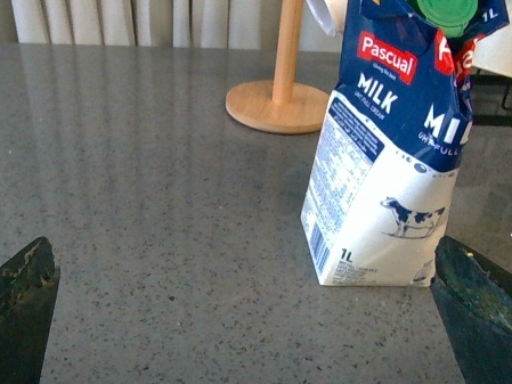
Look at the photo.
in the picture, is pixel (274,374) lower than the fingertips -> Yes.
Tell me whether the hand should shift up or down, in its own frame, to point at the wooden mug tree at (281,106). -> Move down.
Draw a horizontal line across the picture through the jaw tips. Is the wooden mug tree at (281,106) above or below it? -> The wooden mug tree at (281,106) appears above the jaw tips in the picture.
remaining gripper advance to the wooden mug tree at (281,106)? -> 390 millimeters ahead.
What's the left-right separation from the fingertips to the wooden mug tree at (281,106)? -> Roughly 87 millimeters right.
